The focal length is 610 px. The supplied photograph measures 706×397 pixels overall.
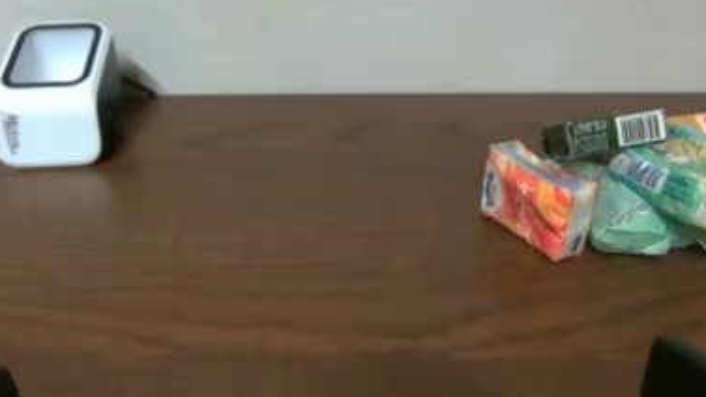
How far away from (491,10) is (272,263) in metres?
0.341

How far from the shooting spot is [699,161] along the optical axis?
15.43 inches

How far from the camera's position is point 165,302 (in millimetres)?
353

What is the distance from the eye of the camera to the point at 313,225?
423 mm

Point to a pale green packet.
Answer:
(661,208)

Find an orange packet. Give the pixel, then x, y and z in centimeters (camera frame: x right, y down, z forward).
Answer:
(540, 203), at (11.3, 0.3, 37.5)

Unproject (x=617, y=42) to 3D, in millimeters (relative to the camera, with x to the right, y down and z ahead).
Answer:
(253, -151, 595)

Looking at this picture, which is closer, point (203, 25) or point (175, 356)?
point (175, 356)

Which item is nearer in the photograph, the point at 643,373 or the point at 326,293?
the point at 643,373

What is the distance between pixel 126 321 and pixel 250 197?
14.2cm

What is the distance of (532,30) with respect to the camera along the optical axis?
0.587 meters

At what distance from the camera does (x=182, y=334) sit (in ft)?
1.087

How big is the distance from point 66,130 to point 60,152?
21 mm

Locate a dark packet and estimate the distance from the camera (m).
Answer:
[603, 133], 0.402 m

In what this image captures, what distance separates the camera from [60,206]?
0.437m

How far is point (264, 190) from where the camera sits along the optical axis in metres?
0.461

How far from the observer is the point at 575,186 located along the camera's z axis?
36.9 centimetres

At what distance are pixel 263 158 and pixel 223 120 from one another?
3.49 inches

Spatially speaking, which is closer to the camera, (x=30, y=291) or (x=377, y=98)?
(x=30, y=291)

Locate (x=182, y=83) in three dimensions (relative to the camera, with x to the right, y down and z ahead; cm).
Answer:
(-17.5, -11.8, 61.0)
